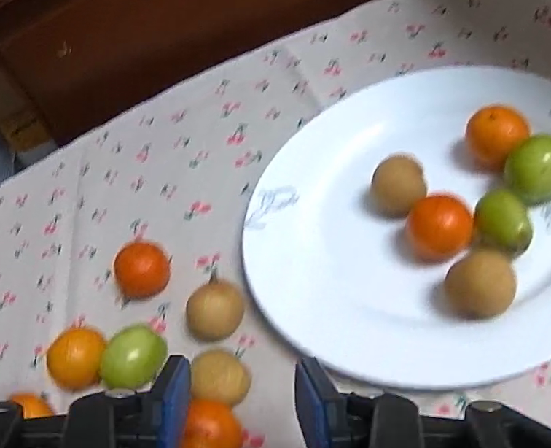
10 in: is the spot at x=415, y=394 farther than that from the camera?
Nope.
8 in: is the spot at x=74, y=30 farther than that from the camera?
Yep.
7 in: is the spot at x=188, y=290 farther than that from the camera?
Yep.
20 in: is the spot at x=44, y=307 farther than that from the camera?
Nope.
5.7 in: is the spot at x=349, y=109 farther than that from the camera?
Yep.
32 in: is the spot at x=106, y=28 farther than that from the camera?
Nope.
